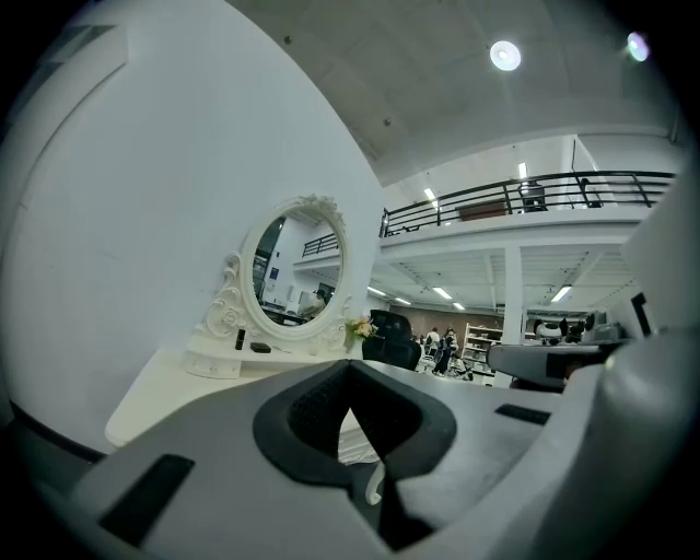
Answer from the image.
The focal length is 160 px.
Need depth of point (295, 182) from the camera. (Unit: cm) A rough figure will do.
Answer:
Around 69 cm.
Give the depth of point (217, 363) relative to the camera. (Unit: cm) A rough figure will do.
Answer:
Approximately 40 cm.
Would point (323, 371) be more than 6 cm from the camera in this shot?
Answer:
yes
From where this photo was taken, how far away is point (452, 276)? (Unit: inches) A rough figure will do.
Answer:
Its depth is about 141 in.
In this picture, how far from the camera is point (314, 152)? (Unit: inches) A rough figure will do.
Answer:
30 in, roughly.
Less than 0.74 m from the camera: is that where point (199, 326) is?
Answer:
yes
